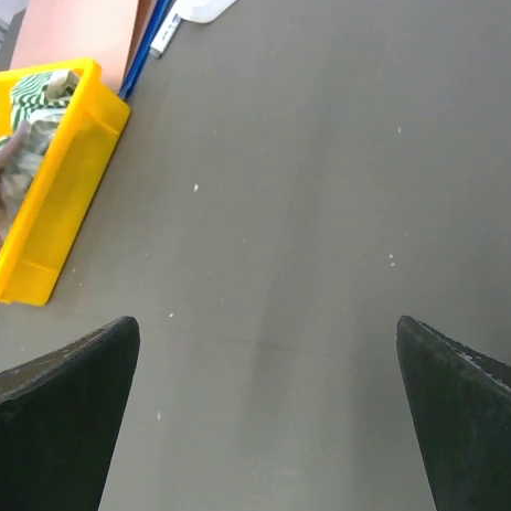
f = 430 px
How far ahead along the tool axis is the green-and-white striped cloth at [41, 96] from the TCP? About 304 mm
If I wanted my jaws lined up with the green-and-white striped cloth, how far would I slide sideways? Left by 219 mm
